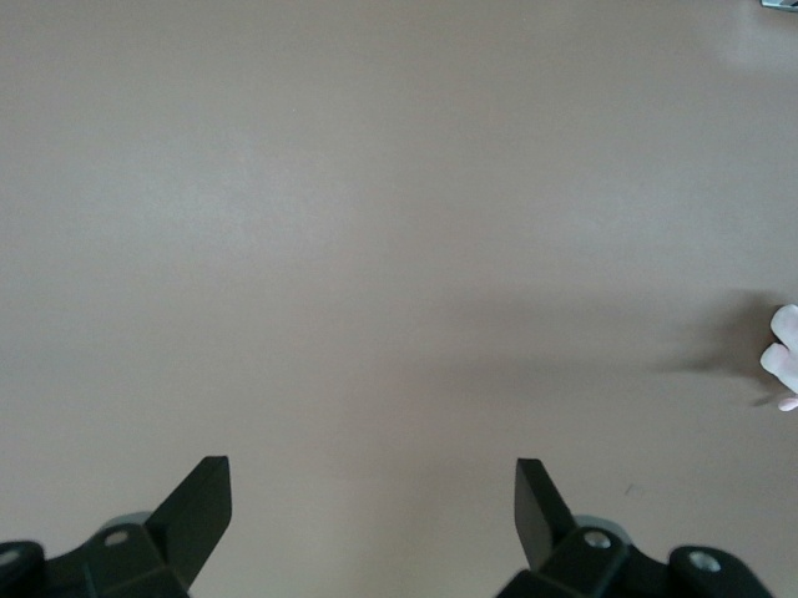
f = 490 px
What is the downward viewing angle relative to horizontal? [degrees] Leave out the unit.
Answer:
83
